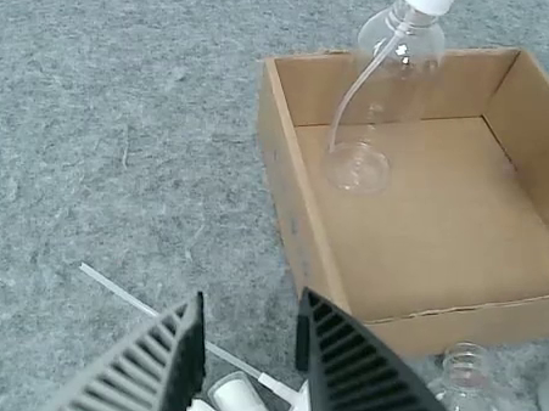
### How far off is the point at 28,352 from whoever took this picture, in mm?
265 mm

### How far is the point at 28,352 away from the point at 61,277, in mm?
42 mm

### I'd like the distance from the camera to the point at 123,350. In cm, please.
10.6 cm

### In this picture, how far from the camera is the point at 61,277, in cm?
29.0 cm

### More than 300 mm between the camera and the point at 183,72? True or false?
true

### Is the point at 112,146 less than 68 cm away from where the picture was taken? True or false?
true

